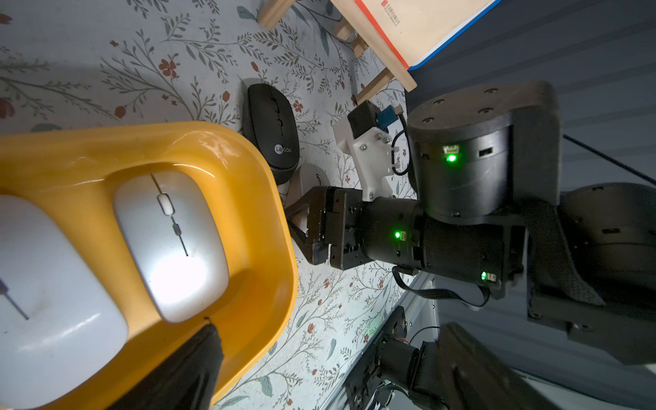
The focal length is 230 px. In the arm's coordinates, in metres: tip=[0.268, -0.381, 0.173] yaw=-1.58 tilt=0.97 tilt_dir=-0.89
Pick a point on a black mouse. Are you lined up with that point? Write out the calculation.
Black mouse: pixel (272, 130)
Where the gripper would land if lowered straight down: (205, 283)
Error right in the image ≈ 0.054 m
Error up in the image ≈ 0.130 m
Image right, in the arm's axes = (cos(yaw), sin(yaw)) = (cos(-1.58), sin(-1.58)) = (-0.009, -1.000)
Image up, in the arm's axes = (-sin(yaw), cos(yaw)) = (1.000, -0.009)
Move = error right · image right + error up · image up = 0.054 · (-0.009, -1.000) + 0.130 · (1.000, -0.009) = (0.130, -0.055) m
New position = tip + move = (0.268, -0.381) + (0.130, -0.055) = (0.398, -0.436) m
Distance to move = √(0.130² + (-0.055)²) = 0.141 m
Lined up (within 0.02 m)? 0.141 ≥ 0.02, so no
